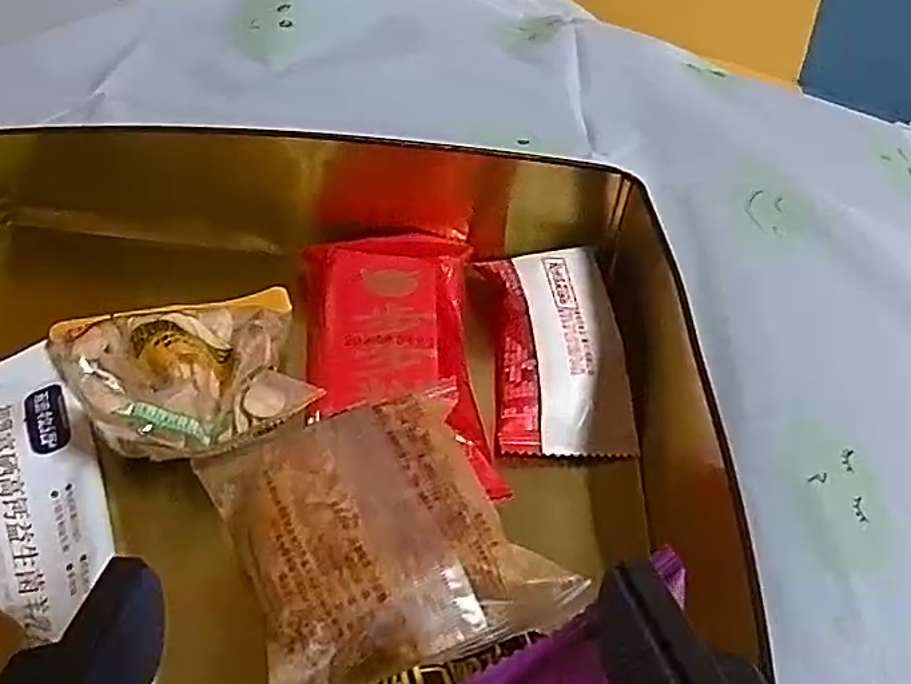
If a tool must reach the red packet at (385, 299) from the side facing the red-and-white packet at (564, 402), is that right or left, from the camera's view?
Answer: right
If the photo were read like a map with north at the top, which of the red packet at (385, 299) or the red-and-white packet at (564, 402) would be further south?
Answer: the red-and-white packet
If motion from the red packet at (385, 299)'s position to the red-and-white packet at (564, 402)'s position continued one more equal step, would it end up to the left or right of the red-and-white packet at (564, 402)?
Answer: right
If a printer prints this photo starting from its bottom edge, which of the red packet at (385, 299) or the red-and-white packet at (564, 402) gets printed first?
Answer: the red-and-white packet
